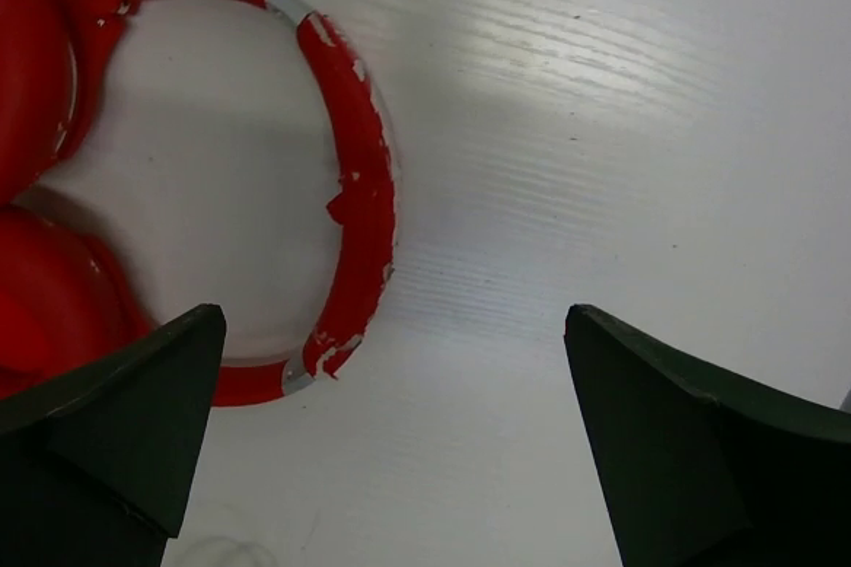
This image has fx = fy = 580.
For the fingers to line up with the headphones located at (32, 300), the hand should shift 13 cm left.
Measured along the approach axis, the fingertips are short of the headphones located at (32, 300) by 3 cm.
